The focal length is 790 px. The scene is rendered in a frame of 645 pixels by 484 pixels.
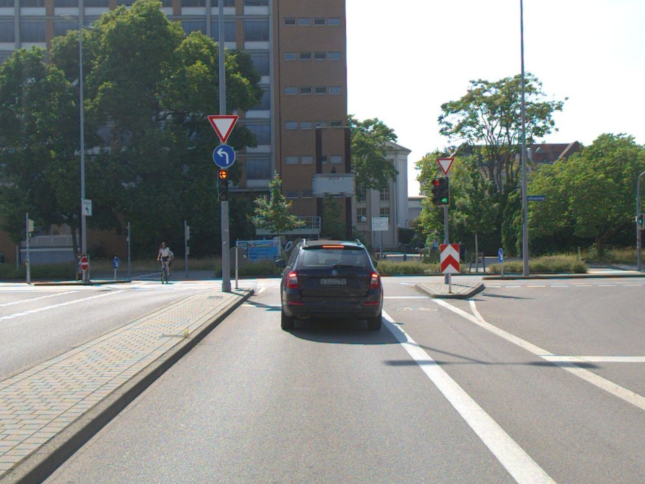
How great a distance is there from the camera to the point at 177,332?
38.7ft

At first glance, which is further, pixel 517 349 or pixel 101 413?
pixel 517 349

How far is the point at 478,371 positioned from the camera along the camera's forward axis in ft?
30.3

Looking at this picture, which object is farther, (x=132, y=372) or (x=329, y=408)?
(x=132, y=372)

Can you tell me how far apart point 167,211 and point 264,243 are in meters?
7.42

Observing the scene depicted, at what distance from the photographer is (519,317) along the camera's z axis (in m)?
15.8

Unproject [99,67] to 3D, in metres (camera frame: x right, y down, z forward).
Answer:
(-16.66, -12.40, 59.45)

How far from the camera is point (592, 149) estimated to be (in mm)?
52498

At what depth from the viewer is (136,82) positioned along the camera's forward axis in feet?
192

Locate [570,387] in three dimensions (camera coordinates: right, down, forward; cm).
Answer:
(260, 145, 827)

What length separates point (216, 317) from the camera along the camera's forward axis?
14145mm

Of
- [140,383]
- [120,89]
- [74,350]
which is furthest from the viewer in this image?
[120,89]

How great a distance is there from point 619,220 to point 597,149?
4690 millimetres

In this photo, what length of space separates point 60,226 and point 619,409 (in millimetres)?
62503

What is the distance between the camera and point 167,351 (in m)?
9.77

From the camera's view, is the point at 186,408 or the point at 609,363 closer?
the point at 186,408

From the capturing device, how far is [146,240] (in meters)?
59.3

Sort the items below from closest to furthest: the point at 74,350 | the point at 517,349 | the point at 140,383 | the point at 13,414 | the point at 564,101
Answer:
1. the point at 13,414
2. the point at 140,383
3. the point at 74,350
4. the point at 517,349
5. the point at 564,101

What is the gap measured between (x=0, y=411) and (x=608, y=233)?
52992 mm

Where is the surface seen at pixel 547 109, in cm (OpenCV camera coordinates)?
(2154, -1204, 7569)

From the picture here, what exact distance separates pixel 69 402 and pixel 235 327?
689 centimetres

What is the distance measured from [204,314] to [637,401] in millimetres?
8815

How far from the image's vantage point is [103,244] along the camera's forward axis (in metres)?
73.9
